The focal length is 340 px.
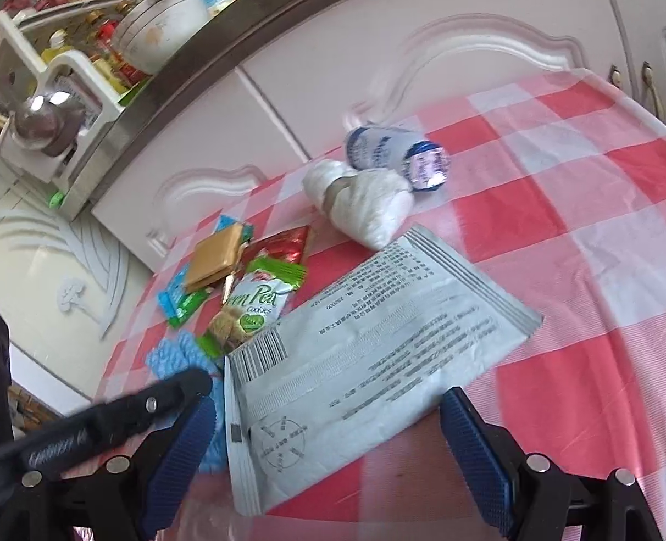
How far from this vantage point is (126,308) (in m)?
0.60

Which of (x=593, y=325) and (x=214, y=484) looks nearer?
(x=593, y=325)

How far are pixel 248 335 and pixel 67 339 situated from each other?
1.769 feet

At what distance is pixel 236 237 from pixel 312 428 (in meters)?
0.20

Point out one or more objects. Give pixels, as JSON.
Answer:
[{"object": "red-and-white checked tablecloth", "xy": [634, 288]}]

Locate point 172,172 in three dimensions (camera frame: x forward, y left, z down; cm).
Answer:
(42.5, 22.5, -14.3)

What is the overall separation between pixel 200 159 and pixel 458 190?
0.34m

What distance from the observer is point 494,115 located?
23.9cm

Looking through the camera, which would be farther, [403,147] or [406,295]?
[403,147]

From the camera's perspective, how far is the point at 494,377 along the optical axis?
0.11 m

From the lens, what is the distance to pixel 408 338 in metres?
0.14

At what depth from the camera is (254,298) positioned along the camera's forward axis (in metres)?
0.20

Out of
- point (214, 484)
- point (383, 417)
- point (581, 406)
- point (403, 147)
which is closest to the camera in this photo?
point (581, 406)

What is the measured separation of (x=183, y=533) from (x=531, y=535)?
0.584ft

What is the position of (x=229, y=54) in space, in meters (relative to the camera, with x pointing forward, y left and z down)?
(0.290, 0.106, -0.230)

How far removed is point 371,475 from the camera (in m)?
0.11

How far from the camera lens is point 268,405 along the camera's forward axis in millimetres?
144

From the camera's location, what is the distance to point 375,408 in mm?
122
